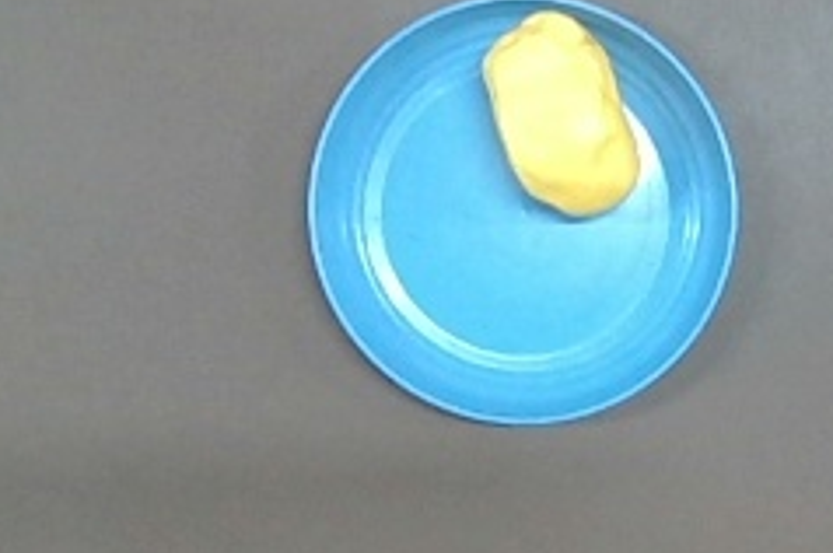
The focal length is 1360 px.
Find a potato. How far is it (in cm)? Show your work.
Position in the image: (561, 117)
Edge pixels: (522, 26), (602, 213)
Apparent size = sqrt((602 - 522)^2 + (213 - 26)^2) = 203 px
Real size: about 9.0 cm
Depth = focal length * real size / apparent size = 1360 * 9.0 / 203 = 60.3 cm
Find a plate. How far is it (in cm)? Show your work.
Position in the image: (505, 299)
Edge pixels: (309, 210), (740, 210)
Apparent size = 740 - 309 = 431 px
Real size: about 19.8 cm
Depth = focal length * real size / apparent size = 1360 * 19.8 / 431 = 62.5 cm
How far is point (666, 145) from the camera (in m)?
0.635
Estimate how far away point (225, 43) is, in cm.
64.1
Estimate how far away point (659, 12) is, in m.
0.639
